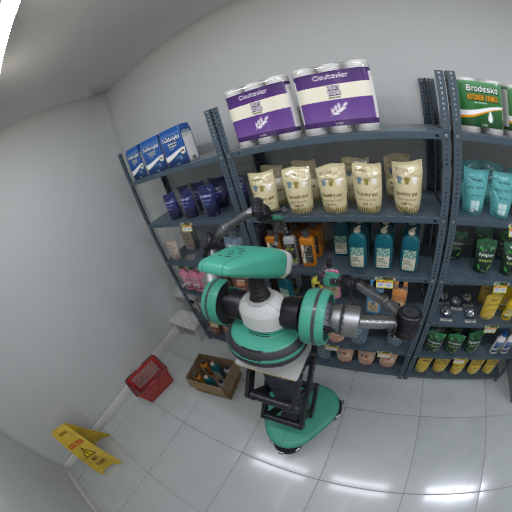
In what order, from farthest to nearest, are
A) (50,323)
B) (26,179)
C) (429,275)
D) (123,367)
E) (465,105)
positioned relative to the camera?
(123,367) → (50,323) → (26,179) → (429,275) → (465,105)

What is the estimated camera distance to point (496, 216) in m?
0.66

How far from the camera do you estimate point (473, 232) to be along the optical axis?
3.305 feet

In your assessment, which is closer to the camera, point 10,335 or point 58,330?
point 10,335

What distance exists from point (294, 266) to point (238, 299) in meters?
0.59

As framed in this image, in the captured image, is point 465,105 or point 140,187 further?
point 140,187

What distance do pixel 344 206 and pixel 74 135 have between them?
2.15 m

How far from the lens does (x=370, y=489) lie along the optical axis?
869 mm

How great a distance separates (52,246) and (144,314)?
117.3 centimetres

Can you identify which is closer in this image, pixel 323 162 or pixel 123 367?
pixel 323 162

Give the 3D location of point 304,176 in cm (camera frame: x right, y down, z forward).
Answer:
(22.7, -37.2, 105.6)

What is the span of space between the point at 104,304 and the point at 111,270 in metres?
0.32

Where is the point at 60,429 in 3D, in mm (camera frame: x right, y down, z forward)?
(-1533, 1360, 1049)

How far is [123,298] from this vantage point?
2023 millimetres

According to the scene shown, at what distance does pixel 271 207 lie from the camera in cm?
120.1

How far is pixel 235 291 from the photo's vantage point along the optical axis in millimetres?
906

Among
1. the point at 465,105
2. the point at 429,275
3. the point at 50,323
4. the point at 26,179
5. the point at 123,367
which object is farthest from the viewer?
the point at 123,367

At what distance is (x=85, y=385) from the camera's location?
1.57 m

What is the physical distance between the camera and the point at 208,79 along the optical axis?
47.49 inches

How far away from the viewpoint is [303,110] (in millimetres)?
852

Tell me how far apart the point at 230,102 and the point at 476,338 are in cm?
204.2

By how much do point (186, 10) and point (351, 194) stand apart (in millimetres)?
1415

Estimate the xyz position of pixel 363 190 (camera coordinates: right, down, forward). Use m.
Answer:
(0.466, -0.284, 0.934)
